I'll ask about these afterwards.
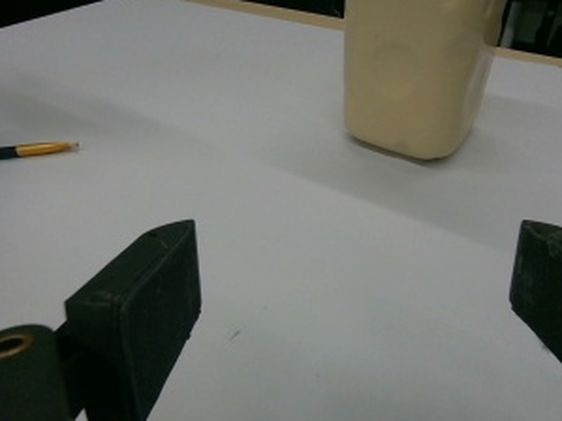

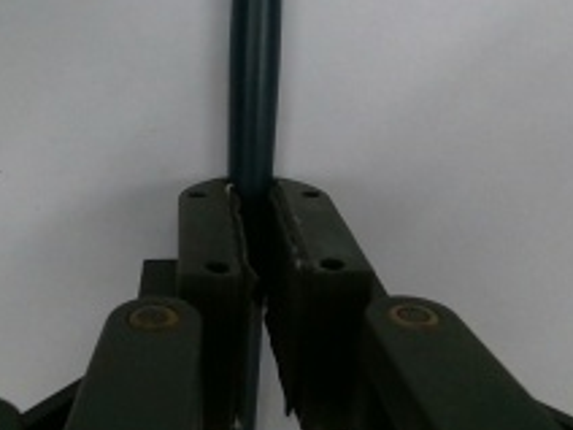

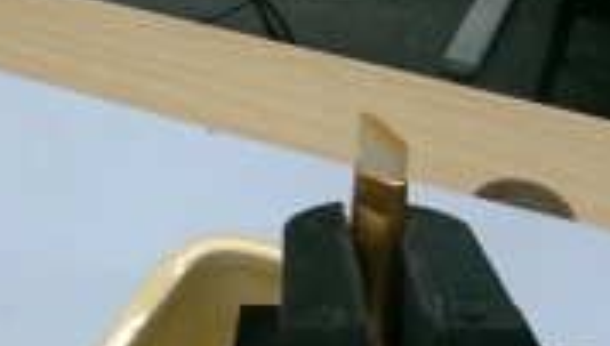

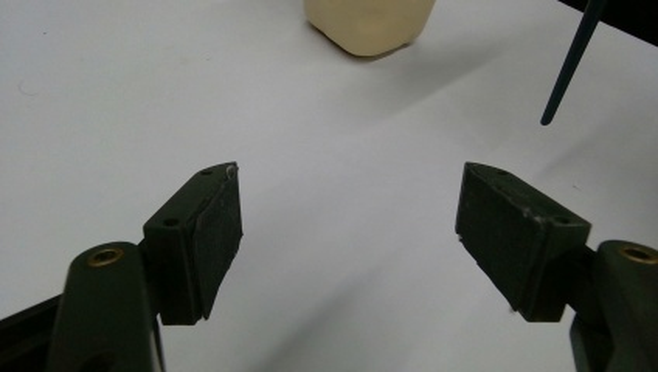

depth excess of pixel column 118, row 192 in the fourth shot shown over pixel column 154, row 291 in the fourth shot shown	99 mm
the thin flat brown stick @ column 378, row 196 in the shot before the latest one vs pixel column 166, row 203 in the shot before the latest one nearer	the thin flat brown stick @ column 378, row 196 in the shot before the latest one
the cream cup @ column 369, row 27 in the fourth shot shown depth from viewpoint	239 mm
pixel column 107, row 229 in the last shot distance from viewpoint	157 mm
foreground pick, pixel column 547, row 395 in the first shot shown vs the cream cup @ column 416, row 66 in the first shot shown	pixel column 547, row 395 in the first shot shown
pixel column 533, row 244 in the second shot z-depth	118 mm
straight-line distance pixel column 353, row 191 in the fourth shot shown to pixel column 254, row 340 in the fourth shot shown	92 mm
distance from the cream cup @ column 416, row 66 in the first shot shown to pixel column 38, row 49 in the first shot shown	440 mm
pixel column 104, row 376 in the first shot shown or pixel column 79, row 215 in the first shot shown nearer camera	pixel column 104, row 376 in the first shot shown
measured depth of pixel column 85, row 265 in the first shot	226 mm
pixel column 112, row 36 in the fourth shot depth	243 mm
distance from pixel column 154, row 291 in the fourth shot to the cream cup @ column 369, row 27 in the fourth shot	227 mm
